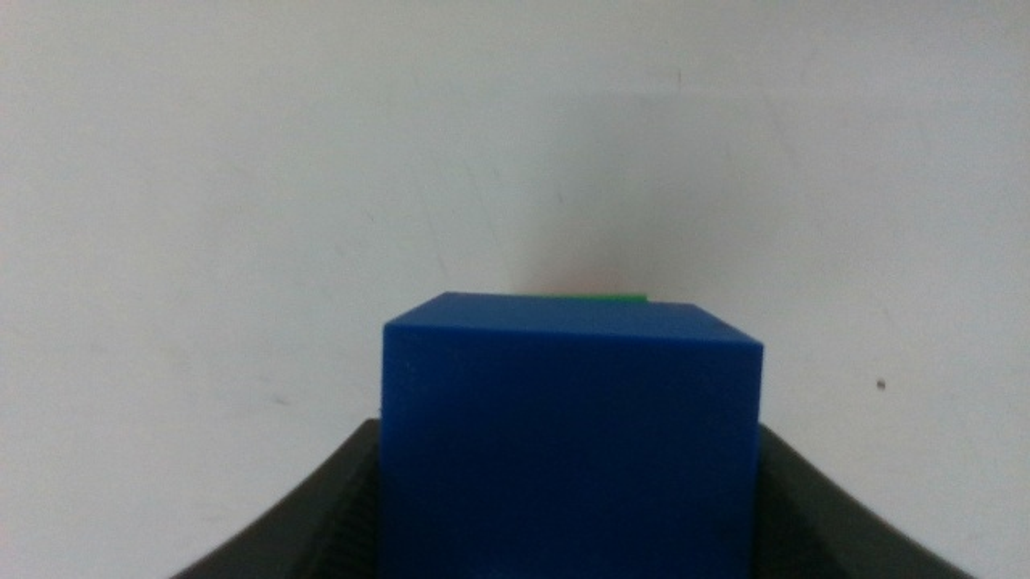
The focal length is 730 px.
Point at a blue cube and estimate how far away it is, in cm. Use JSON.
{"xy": [570, 435], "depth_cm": 11.9}
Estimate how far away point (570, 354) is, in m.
0.119
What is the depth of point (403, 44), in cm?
30.5
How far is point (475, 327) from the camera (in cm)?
12.0
